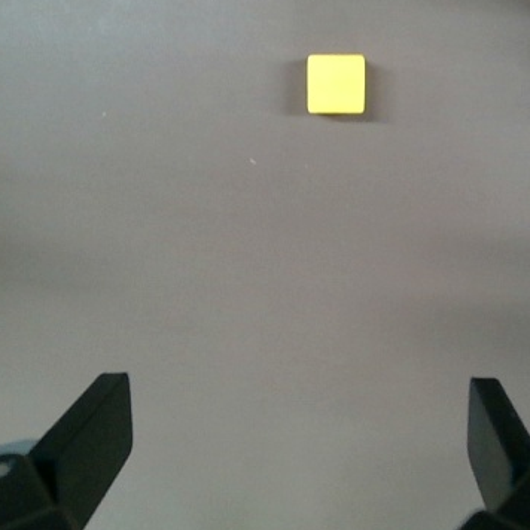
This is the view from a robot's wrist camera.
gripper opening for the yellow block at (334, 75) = 5 cm
